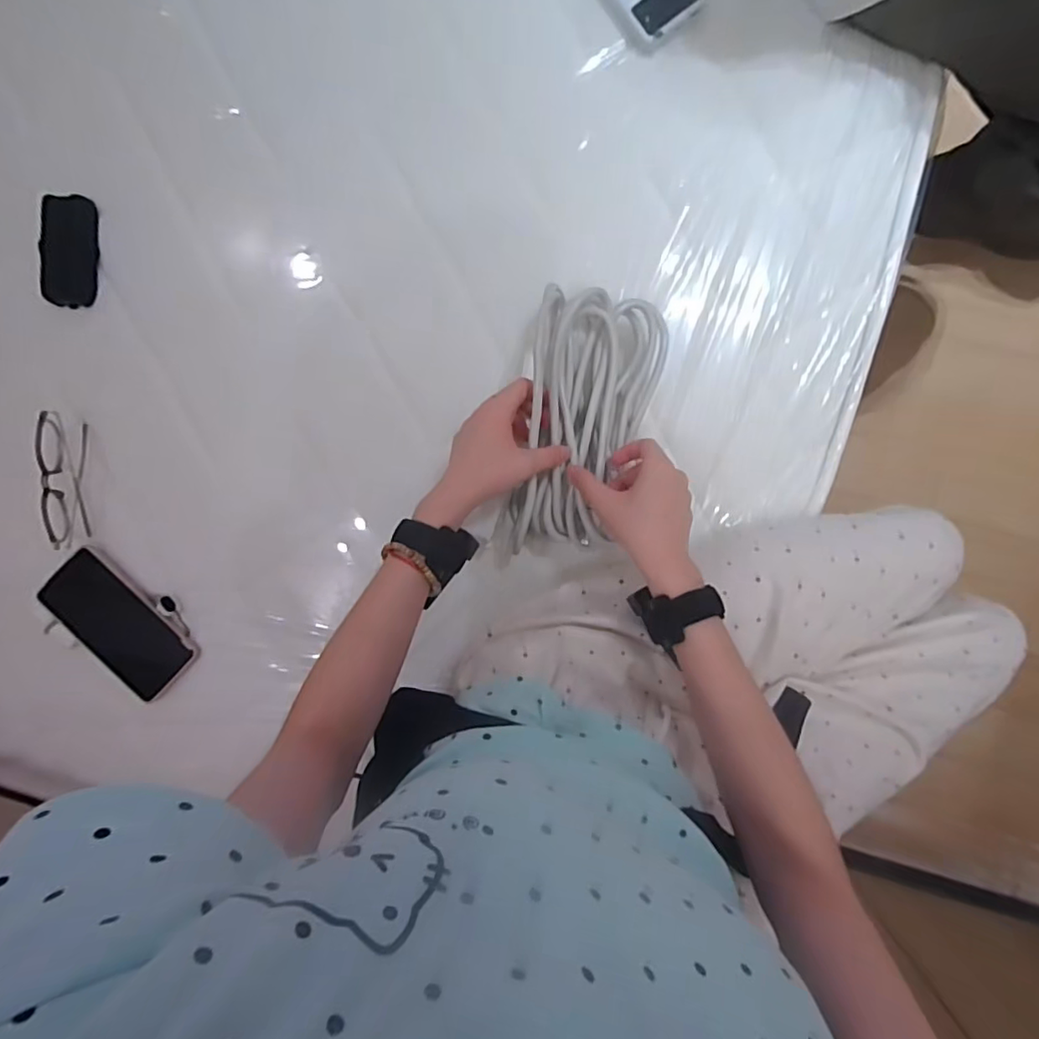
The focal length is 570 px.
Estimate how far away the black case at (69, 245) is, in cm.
61.0
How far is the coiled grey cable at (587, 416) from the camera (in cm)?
50.0
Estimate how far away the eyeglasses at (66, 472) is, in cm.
59.7
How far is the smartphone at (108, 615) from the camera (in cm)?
60.7
